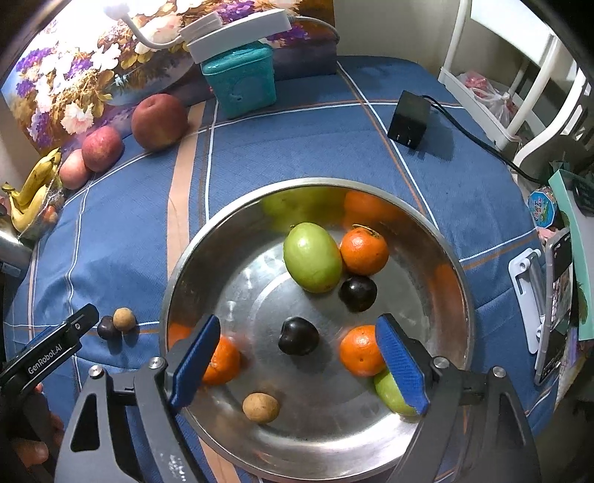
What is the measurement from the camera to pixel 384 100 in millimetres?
243

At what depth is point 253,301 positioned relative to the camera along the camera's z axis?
0.180 metres

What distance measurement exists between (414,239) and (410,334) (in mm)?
77

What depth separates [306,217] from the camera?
18.5cm

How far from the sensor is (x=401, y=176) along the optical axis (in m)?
0.202

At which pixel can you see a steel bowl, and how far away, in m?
(319, 182), 0.169 m

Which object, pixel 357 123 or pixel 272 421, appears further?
pixel 357 123

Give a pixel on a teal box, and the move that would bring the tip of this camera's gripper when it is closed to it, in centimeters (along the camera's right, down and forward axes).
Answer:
(241, 87), offset (-6.4, -23.3, 7.8)

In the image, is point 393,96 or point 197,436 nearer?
point 197,436

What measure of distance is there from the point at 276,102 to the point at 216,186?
149mm

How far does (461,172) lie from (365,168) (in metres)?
0.124

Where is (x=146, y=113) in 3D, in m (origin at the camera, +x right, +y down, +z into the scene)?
(-0.180, -0.171, 0.191)

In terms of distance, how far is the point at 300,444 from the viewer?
136mm

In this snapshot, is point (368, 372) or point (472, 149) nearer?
point (368, 372)

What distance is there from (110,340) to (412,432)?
299mm

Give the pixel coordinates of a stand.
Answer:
(525, 296)

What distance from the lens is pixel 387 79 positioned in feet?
0.859

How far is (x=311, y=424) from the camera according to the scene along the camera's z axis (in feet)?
0.475

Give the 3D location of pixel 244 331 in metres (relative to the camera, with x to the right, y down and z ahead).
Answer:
(-0.041, 0.061, 0.173)

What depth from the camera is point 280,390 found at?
156mm

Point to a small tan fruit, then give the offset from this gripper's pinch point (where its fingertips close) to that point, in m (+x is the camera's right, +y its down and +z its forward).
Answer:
[260, 408], offset (-0.026, 0.071, 0.004)

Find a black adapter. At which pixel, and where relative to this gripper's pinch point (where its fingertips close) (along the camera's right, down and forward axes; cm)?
(408, 119), offset (11.4, -17.5, 5.2)
